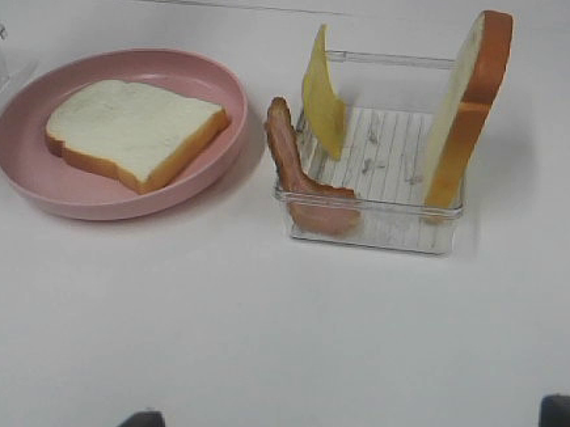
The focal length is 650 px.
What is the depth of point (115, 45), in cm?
66.3
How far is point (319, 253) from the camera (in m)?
0.480
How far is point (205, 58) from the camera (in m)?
0.587
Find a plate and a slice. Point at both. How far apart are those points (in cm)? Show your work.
Plate: pixel (68, 191), depth ~ 51.4 cm
Slice: pixel (135, 132), depth ~ 52.9 cm
Difference in the image plane ~ 6.8 cm
Depth difference = 52.9 - 51.4 = 1.5 cm
Total distance = sqrt(difference in the image plane**2 + depth difference**2) = sqrt(6.8**2 + 1.5**2) = 7.0 cm
